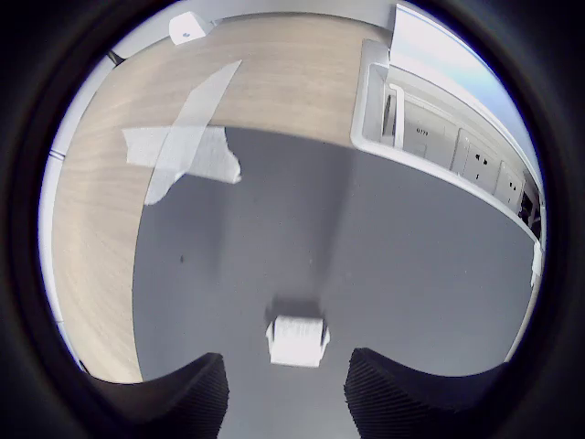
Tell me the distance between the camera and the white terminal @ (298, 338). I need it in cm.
11.2
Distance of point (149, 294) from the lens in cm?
13.1
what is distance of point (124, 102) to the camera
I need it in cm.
15.1
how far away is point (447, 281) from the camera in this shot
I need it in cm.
11.5
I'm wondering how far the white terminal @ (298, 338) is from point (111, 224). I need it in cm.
15.1
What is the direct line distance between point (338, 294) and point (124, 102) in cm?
24.7
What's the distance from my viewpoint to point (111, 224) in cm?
13.9
